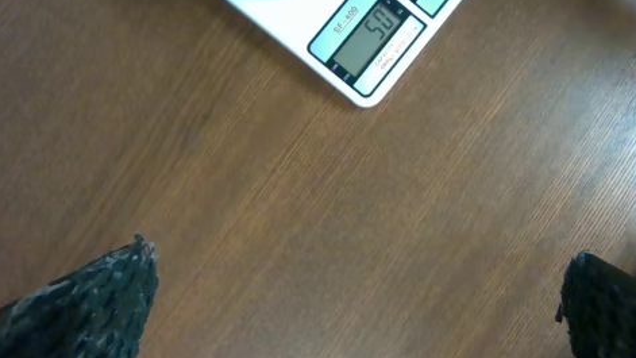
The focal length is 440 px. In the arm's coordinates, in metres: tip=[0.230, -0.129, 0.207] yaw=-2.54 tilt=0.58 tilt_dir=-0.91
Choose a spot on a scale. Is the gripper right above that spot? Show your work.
Scale: at (355, 3)
Going straight down, the gripper lands at: (376, 203)
Error right in the image: about -0.016 m
Error up in the image: about 0.138 m
Image right, in the arm's axes = (cos(yaw), sin(yaw)) = (cos(-2.54), sin(-2.54)) = (-0.824, -0.566)
Image up, in the arm's axes = (-sin(yaw), cos(yaw)) = (0.566, -0.824)
Move = error right * image right + error up * image up = -0.016 * (-0.824, -0.566) + 0.138 * (0.566, -0.824) = (0.091, -0.105) m
Goal = tip + move = (0.230, -0.129) + (0.091, -0.105) = (0.321, -0.234) m
Length of the move = sqrt(0.091^2 + (-0.105)^2) = 0.139 m
Lined up (within 0.02 m)? 0.139 >= 0.02, so no
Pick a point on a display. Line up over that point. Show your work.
Display: at (380, 24)
Going straight down, the gripper lands at: (376, 203)
Error right in the image: about 0.001 m
Error up in the image: about 0.124 m
Image right, in the arm's axes = (cos(yaw), sin(yaw)) = (cos(-2.54), sin(-2.54)) = (-0.824, -0.566)
Image up, in the arm's axes = (-sin(yaw), cos(yaw)) = (0.566, -0.824)
Move = error right * image right + error up * image up = 0.001 * (-0.824, -0.566) + 0.124 * (0.566, -0.824) = (0.069, -0.103) m
Goal = tip + move = (0.230, -0.129) + (0.069, -0.103) = (0.299, -0.232) m
Length of the move = sqrt(0.069^2 + (-0.103)^2) = 0.124 m
Lined up to begin with (within 0.02 m)? 0.124 >= 0.02, so no
